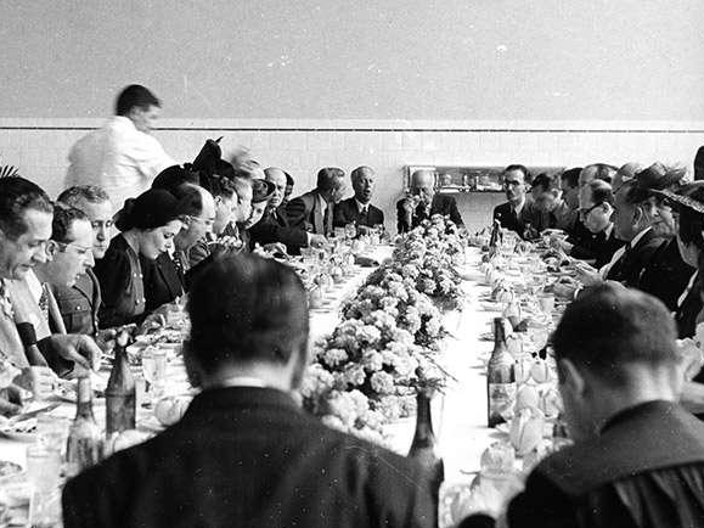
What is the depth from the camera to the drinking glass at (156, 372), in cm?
317.6
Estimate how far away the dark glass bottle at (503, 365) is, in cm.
287.8
